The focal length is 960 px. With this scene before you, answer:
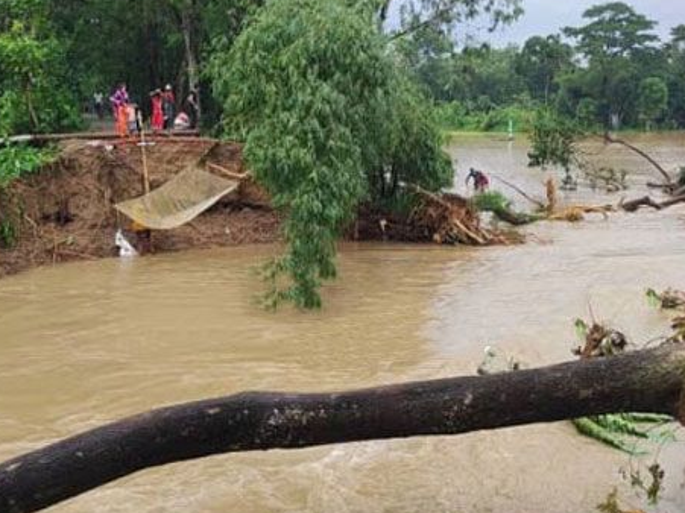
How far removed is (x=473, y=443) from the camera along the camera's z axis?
25.1ft

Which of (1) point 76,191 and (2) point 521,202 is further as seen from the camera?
(2) point 521,202

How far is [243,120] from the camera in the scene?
46.2 feet

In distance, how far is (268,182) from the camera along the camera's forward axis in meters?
13.3

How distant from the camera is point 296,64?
43.1ft

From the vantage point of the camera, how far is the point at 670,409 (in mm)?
5625

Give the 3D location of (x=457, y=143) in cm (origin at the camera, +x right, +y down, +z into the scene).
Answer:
(698, -678, 5757)

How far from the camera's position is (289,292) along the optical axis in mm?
13617

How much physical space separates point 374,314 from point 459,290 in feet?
7.54

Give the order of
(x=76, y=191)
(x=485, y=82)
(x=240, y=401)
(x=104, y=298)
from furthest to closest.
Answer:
(x=485, y=82), (x=76, y=191), (x=104, y=298), (x=240, y=401)

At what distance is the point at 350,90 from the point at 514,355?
477 cm

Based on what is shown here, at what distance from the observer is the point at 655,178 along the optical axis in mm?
35738

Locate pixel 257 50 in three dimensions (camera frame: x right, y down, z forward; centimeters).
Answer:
(-117, -286, 1359)

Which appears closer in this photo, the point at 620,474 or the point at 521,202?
the point at 620,474

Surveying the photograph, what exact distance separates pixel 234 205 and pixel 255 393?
1527 cm

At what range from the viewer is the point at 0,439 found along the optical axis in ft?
27.7

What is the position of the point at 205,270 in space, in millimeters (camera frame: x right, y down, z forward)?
(-2389, 264, 16981)

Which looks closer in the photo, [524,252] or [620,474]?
[620,474]

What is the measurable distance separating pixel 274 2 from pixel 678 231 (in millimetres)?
12515

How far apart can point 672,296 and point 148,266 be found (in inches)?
364

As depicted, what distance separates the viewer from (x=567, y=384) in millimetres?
5314

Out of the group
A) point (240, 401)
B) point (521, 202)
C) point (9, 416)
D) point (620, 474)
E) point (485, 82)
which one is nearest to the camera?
point (240, 401)

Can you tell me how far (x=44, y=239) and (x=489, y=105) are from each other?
56.8 m
